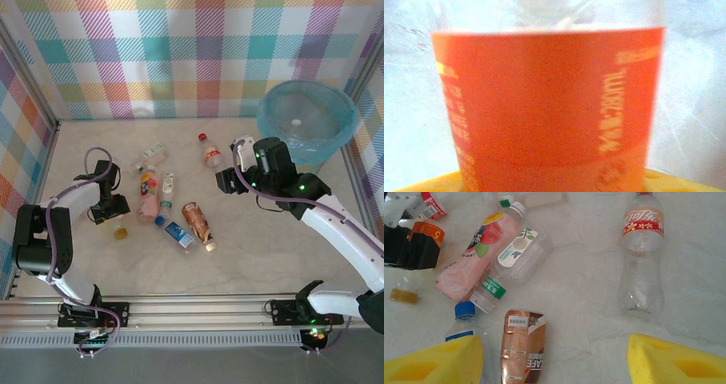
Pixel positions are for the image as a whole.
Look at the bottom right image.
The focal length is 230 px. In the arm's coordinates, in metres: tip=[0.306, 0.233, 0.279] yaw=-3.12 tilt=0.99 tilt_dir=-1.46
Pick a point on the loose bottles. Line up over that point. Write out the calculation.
Loose bottles: pixel (640, 247)
Where the gripper would land: (581, 380)
Offset right in the picture ≈ 0.103 m
Offset up in the picture ≈ 0.174 m
Picture right, in the arm's axes = (cos(yaw), sin(yaw)) = (cos(-3.12), sin(-3.12)) = (-1.000, -0.022)
Picture up, in the arm's axes = (-sin(yaw), cos(yaw)) = (0.022, -1.000)
Move = offset right · picture right + offset up · picture up = 0.103 · (-1.000, -0.022) + 0.174 · (0.022, -1.000) = (-0.099, -0.176) m
Goal = tip + move = (0.306, 0.233) + (-0.099, -0.176) = (0.207, 0.057) m
Length of the move = √((-0.099)² + (-0.176)²) = 0.202 m
Lined up before moving (within 0.02 m)? 0.202 ≥ 0.02, so no
